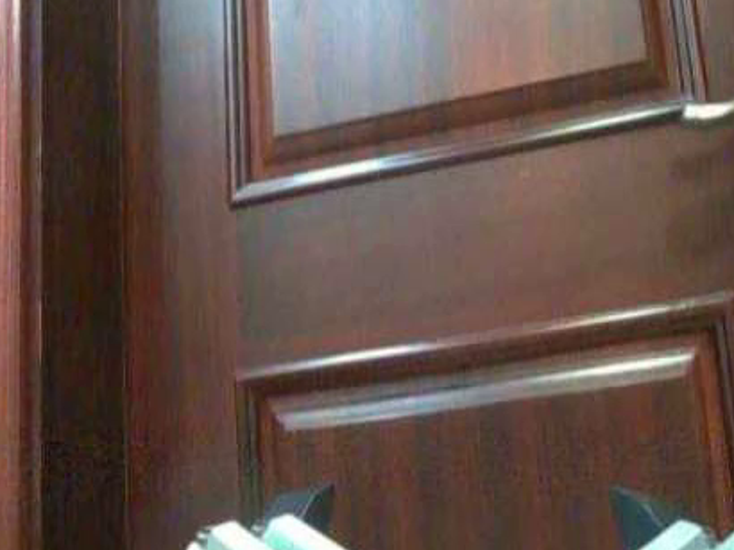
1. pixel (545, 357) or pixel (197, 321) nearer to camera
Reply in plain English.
pixel (545, 357)
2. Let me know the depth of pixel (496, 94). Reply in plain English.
Roughly 54.9 centimetres.
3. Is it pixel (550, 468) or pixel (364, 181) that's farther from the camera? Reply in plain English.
I think pixel (364, 181).
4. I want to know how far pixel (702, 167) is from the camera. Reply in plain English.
48.4 centimetres from the camera.
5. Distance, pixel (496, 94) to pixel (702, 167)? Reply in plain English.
Roughly 19.3 centimetres in a straight line.
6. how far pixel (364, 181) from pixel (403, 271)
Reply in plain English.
Roughly 7.8 centimetres.
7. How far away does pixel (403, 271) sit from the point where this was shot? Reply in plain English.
I'd say 55.2 centimetres.
